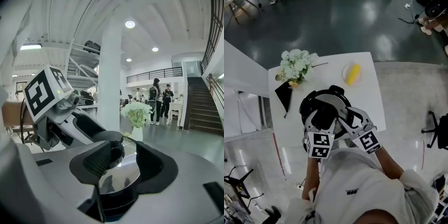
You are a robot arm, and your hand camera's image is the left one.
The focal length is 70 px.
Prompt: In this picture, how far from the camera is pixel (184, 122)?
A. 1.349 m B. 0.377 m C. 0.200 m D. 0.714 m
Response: A

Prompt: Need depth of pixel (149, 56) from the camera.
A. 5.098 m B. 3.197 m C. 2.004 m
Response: A

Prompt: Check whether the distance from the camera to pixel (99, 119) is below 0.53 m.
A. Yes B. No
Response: B

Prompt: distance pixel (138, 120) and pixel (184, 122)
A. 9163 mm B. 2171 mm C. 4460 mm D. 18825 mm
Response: B

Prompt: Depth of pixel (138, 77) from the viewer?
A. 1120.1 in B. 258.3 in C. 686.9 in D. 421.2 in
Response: B

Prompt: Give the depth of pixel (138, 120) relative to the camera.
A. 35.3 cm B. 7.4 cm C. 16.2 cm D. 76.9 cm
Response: A

